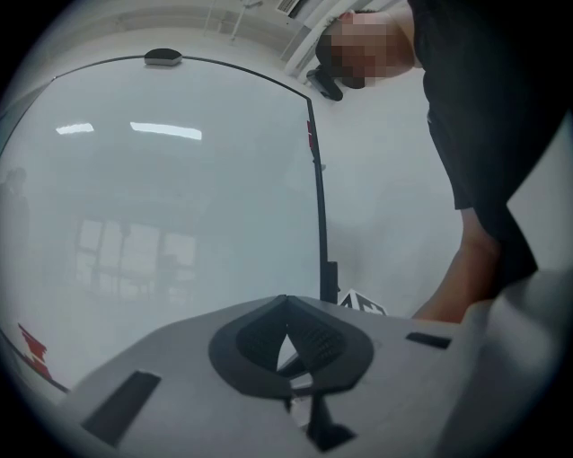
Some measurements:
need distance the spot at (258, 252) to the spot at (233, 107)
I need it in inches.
12.8 inches
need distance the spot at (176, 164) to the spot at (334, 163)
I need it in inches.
35.8 inches
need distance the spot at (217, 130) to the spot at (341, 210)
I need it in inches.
29.1 inches
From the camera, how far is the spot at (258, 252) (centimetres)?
22.5 centimetres
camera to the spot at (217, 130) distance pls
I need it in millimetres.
212 millimetres
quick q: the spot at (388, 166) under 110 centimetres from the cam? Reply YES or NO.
YES
